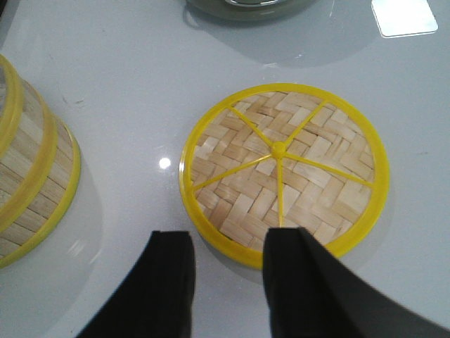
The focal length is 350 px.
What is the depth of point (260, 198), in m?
0.340
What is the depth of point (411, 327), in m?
0.065
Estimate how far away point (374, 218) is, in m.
0.333
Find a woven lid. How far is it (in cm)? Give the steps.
Location: (283, 154)
Opposite edges: (181, 188), (385, 157)
Size in pixels = √((385 − 181)² + (188 − 157)²) = 206 px
Physical size ≈ 21.6 cm
Distance = focal length × physical size ÷ size in pixels = 350 × 21.6 ÷ 206 = 36.7 cm
